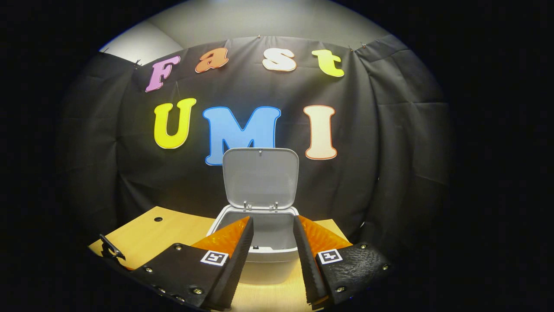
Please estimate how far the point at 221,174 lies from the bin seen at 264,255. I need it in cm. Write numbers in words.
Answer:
forty-eight centimetres
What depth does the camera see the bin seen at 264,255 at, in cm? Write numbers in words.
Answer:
twenty-one centimetres
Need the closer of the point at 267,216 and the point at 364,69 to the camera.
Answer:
the point at 267,216
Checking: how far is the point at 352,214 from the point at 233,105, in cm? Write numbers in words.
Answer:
ninety-three centimetres
